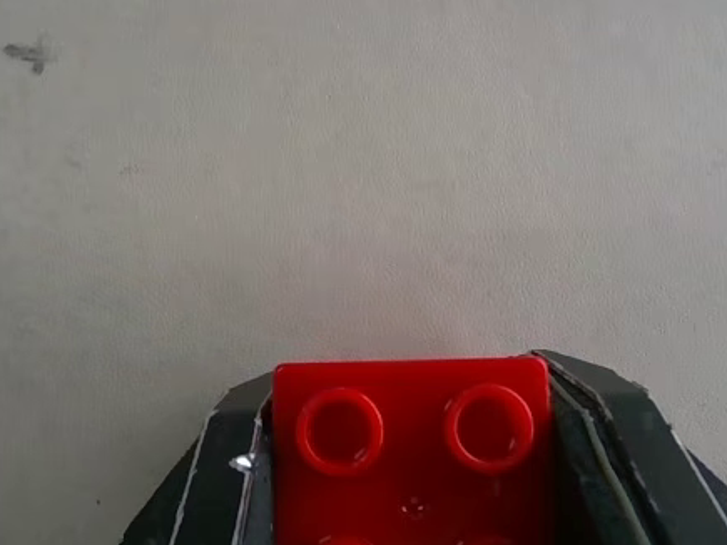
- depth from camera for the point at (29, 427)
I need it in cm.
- Roughly 10.1 cm from the viewpoint.
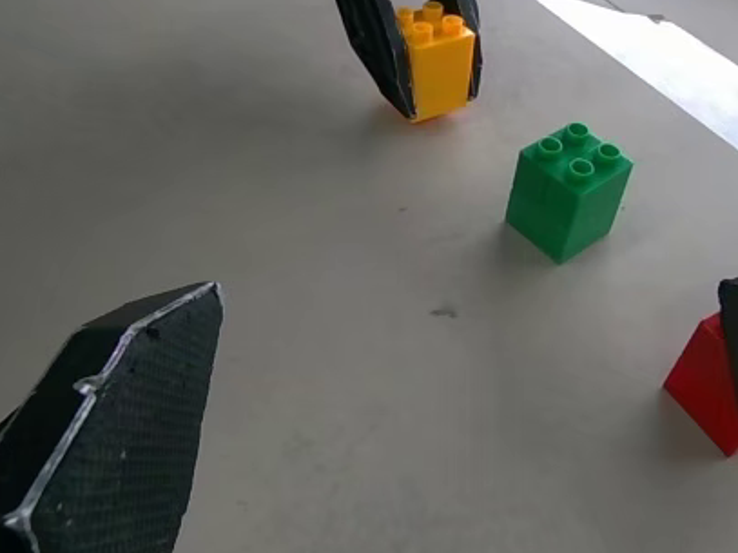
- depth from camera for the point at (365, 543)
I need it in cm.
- Roughly 19.3 cm from the viewpoint.
